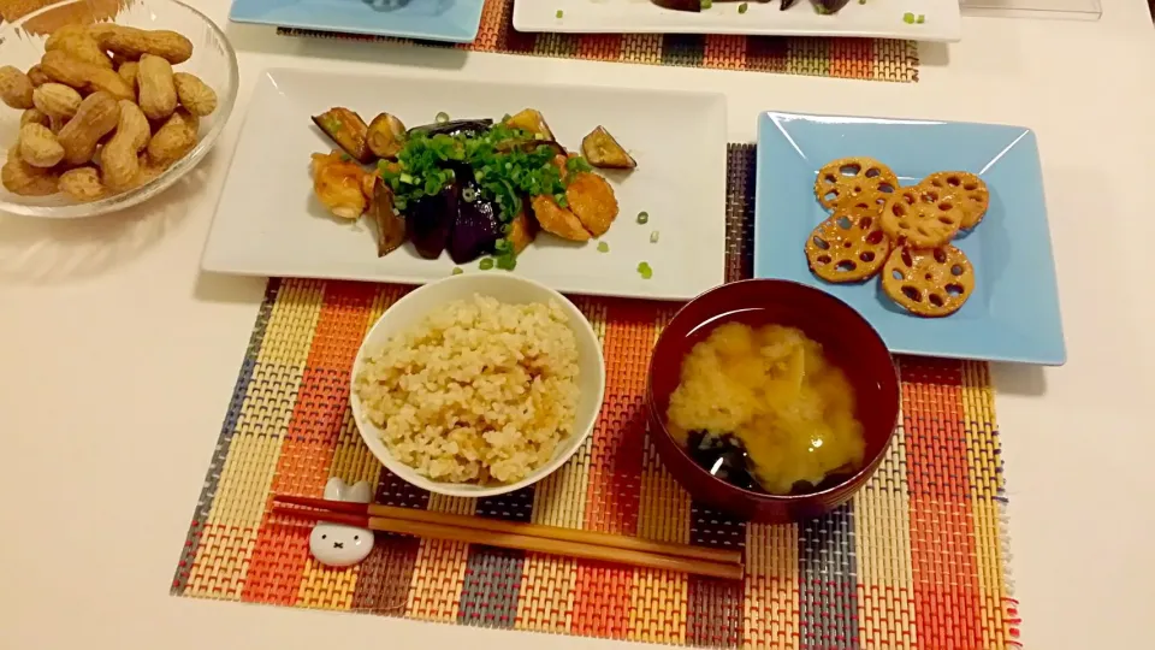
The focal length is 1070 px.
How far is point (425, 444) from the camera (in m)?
0.48
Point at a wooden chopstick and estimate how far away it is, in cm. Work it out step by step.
Position in the image: (522, 527)
Opposite edges: (273, 498), (739, 556)
Apparent size = √((739 − 273)² + (556 − 498)²) = 470 px
Physical size ≈ 21.7 cm
Distance from the camera = focal length × physical size / apparent size = 1070 × 21.7 / 470 = 49.4 cm
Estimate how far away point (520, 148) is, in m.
0.58
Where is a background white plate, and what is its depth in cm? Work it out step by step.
Position in the image: (349, 250)
Opposite edges: (226, 182), (724, 189)
Apparent size = √((724 − 226)² + (189 − 182)²) = 498 px
Physical size ≈ 27.8 cm
Distance from the camera = focal length × physical size / apparent size = 1070 × 27.8 / 498 = 59.7 cm
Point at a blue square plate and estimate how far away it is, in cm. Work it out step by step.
Position in the image: (990, 244)
Opposite edges: (759, 141), (1058, 302)
Apparent size = √((1058 − 759)² + (302 − 141)²) = 340 px
Physical size ≈ 18.0 cm
Distance from the camera = focal length × physical size / apparent size = 1070 × 18.0 / 340 = 56.6 cm
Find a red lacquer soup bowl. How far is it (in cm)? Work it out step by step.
Position in the image: (836, 347)
Opposite edges: (646, 395), (896, 383)
Apparent size = √((896 − 646)² + (395 − 383)²) = 250 px
Physical size ≈ 11.1 cm
Distance from the camera = focal length × physical size / apparent size = 1070 × 11.1 / 250 = 47.5 cm
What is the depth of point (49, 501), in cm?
51.7
